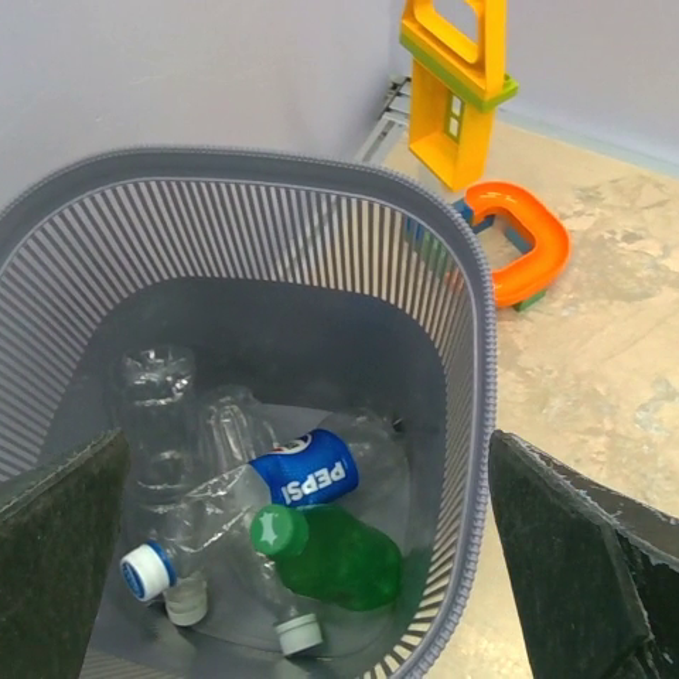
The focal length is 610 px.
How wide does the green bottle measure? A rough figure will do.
Approximately 6 cm
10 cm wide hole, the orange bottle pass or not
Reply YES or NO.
I can't tell, because I don't see any orange bottle.
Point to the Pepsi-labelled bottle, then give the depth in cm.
[303, 470], 43 cm
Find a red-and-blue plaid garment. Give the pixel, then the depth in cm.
I can't spot any red-and-blue plaid garment.
